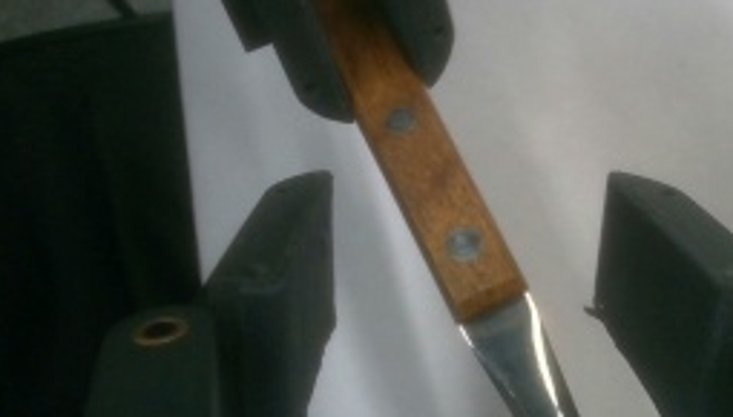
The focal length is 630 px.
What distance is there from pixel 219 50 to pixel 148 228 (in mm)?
72

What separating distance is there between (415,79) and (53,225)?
0.506 ft

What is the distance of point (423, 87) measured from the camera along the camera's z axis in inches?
4.68

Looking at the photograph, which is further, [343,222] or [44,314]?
[44,314]

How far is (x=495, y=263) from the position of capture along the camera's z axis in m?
0.101

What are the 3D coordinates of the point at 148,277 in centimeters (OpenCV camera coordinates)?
(-7.3, 2.3, 21.6)

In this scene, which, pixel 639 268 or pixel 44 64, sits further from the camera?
pixel 44 64

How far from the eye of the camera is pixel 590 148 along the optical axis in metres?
0.168

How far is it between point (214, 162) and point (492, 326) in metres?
0.105

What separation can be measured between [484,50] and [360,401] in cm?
10.5

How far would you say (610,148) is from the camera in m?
0.168

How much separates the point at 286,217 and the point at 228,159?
0.313 feet

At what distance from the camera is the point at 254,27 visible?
0.111 metres

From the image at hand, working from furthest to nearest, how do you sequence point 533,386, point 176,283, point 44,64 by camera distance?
point 44,64 > point 176,283 > point 533,386

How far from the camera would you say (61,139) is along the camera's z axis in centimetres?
24.4

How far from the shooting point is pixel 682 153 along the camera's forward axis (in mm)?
165

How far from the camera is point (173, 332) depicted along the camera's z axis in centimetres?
7.1

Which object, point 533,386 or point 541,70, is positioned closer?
point 533,386

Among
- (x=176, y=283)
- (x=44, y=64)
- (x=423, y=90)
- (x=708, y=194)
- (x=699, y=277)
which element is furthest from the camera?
(x=44, y=64)

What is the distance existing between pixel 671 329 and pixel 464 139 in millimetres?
102

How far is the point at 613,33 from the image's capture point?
0.592 feet

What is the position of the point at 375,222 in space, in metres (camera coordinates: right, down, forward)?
(0.003, 0.004, 0.167)

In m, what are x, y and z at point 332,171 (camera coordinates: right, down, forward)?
(-0.009, -0.010, 0.174)
